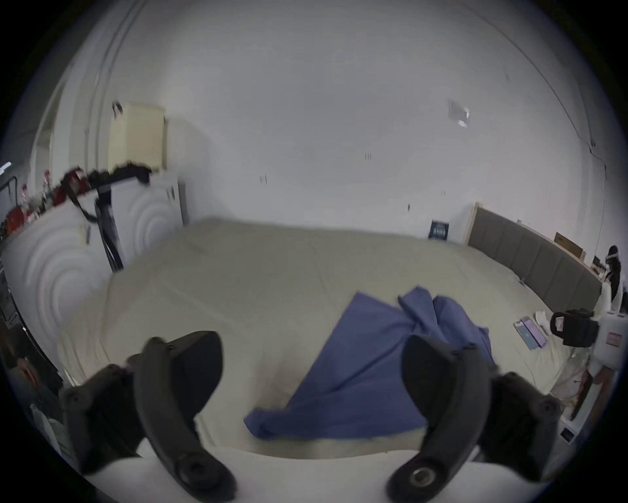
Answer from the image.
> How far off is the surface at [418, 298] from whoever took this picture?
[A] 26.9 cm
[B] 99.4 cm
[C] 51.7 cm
C
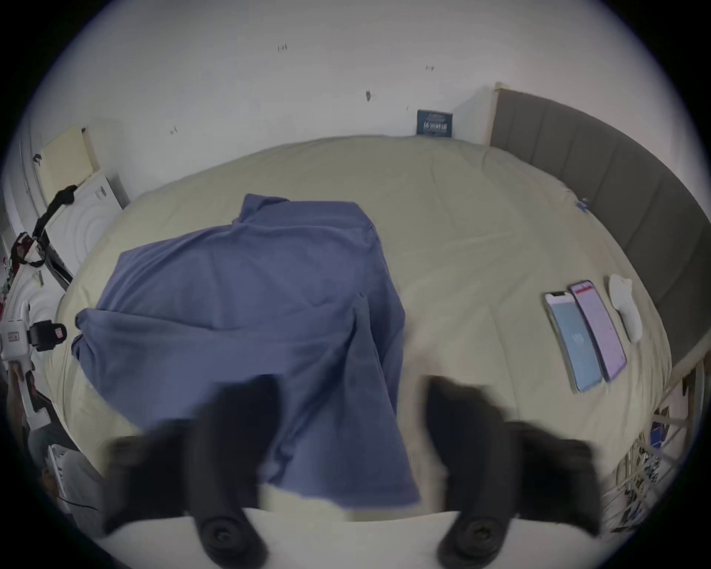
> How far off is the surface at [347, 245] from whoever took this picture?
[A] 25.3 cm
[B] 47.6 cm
A
